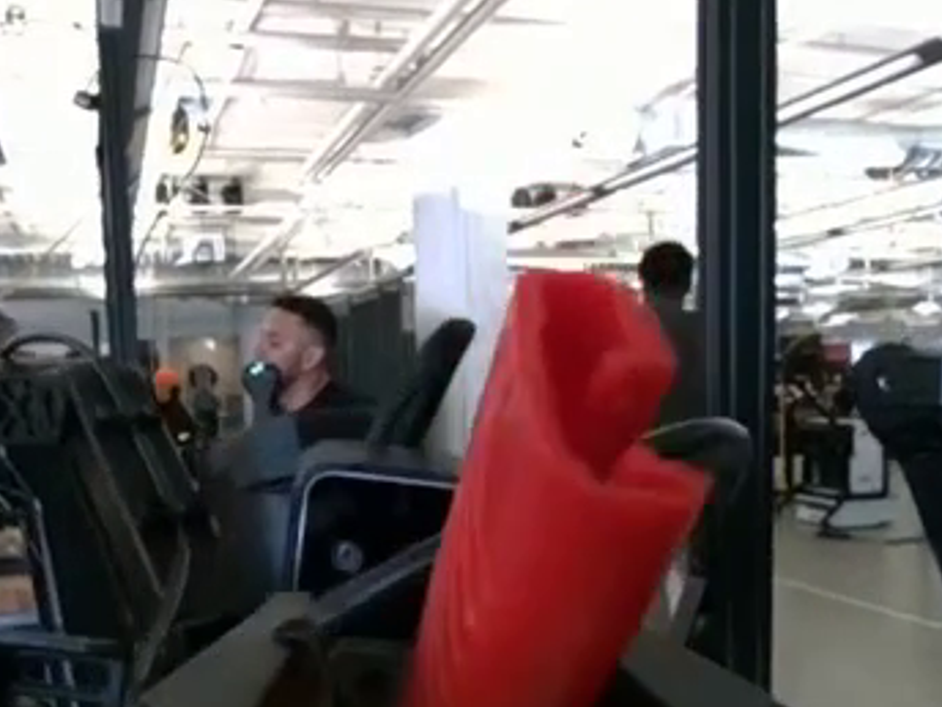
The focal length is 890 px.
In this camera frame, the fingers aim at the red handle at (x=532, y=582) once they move up.
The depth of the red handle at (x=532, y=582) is 7.1 cm.
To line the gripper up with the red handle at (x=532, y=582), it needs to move 0.4 cm to the right.
